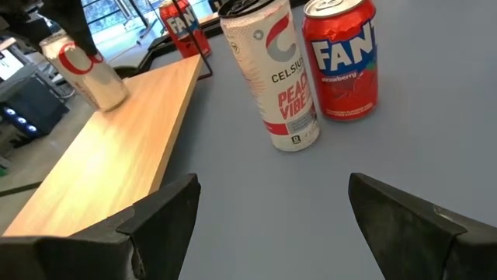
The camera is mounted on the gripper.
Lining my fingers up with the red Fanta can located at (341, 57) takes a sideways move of 7cm right.
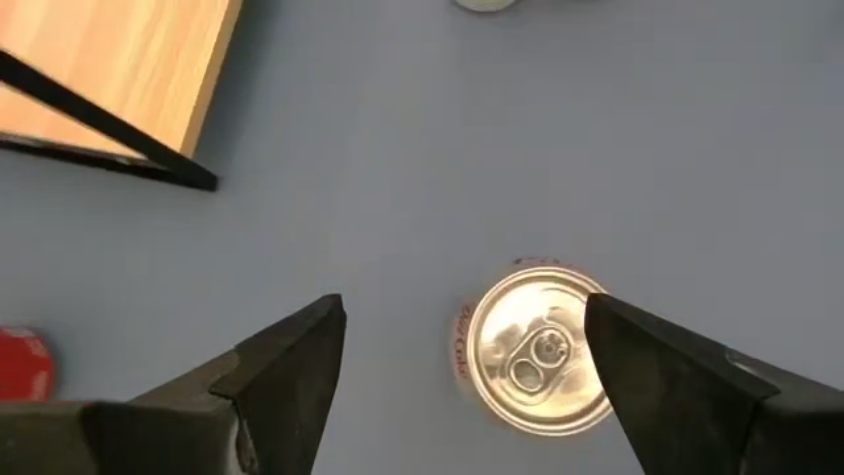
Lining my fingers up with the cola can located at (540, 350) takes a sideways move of 3cm right.
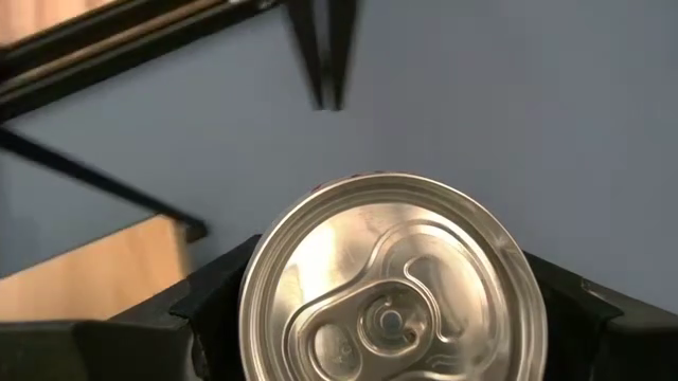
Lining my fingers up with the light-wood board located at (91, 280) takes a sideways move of 17cm left.
